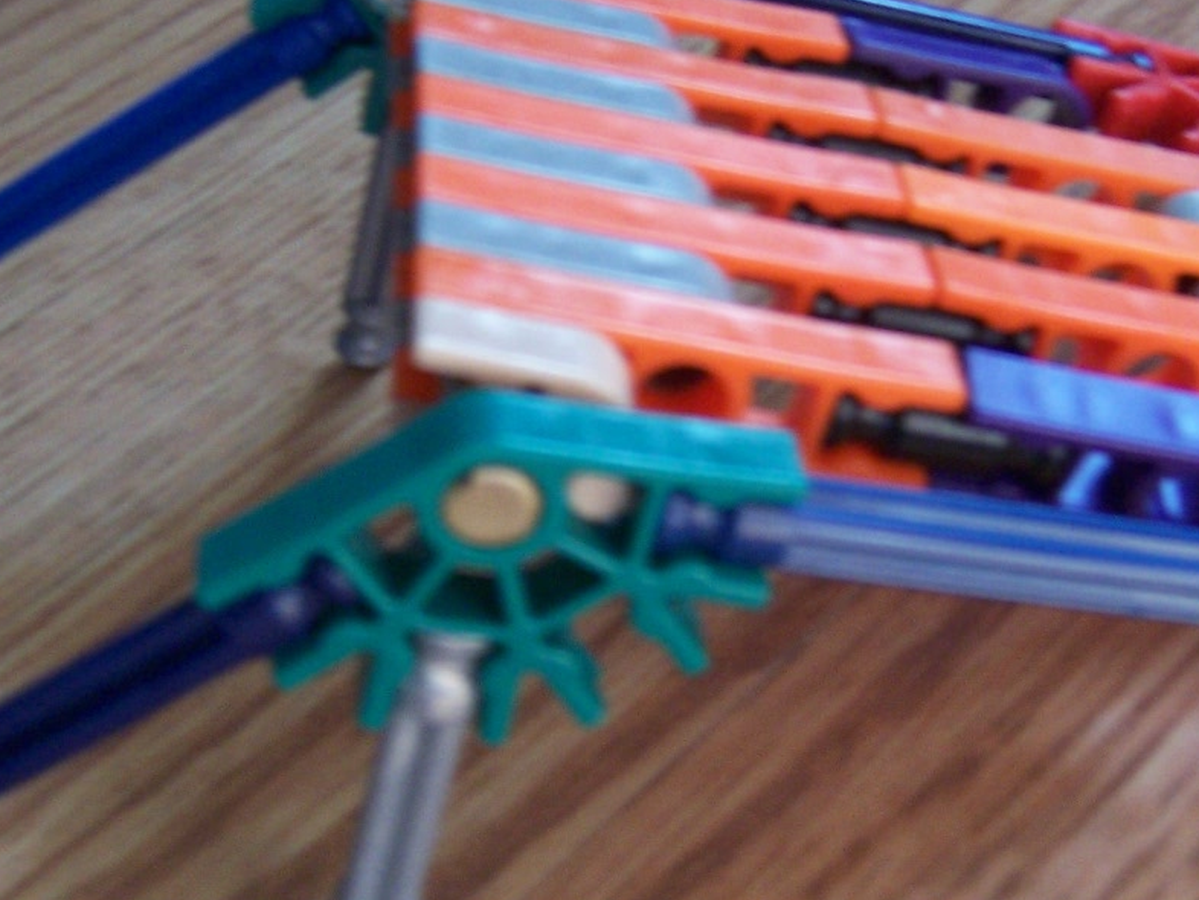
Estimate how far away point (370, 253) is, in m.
0.207
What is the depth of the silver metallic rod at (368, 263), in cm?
21.0
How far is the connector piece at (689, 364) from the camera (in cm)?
14.7
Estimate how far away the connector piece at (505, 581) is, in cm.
13.8
